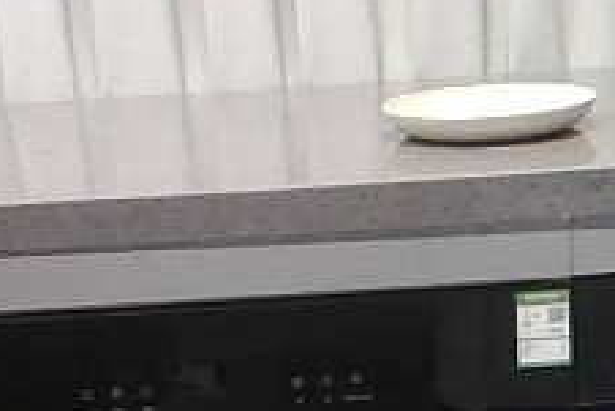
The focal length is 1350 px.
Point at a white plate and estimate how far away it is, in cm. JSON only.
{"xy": [431, 118], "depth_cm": 116.6}
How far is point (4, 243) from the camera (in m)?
1.07
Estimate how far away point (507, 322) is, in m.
1.09
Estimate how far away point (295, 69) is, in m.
1.65
